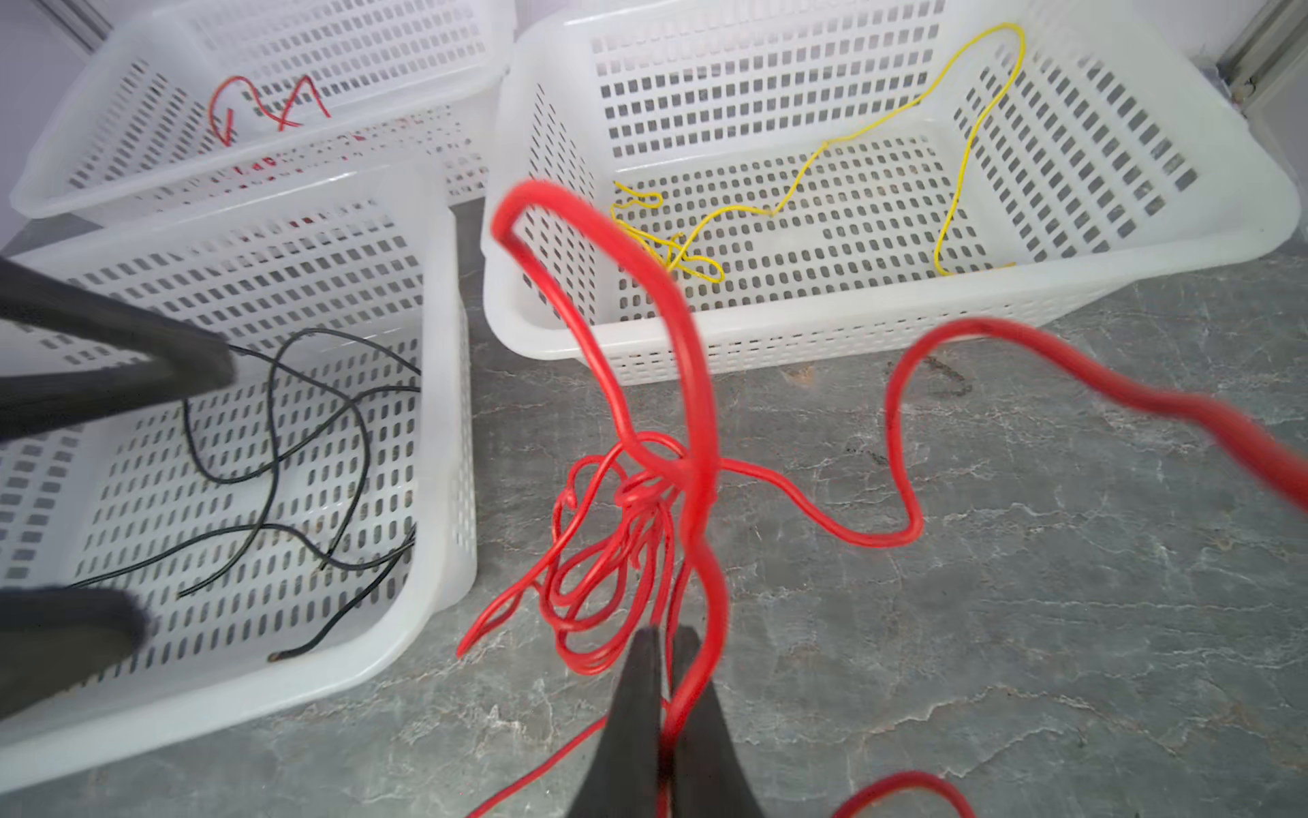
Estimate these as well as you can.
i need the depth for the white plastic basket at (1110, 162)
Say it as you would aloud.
twenty-four centimetres
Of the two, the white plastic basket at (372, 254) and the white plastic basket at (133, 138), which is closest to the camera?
the white plastic basket at (372, 254)
